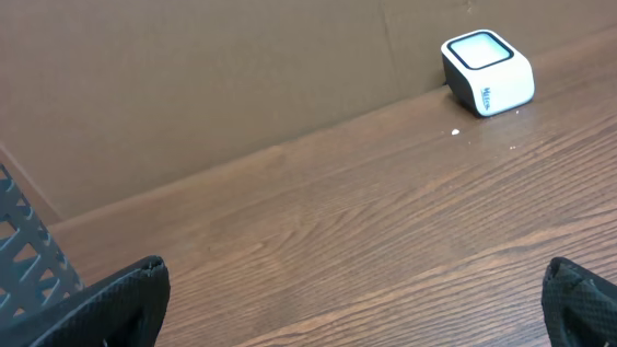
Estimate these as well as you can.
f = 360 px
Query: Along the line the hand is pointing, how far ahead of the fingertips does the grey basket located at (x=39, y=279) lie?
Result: 9.5cm.
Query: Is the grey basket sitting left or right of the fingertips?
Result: Left.
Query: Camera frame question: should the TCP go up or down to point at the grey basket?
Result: Down.
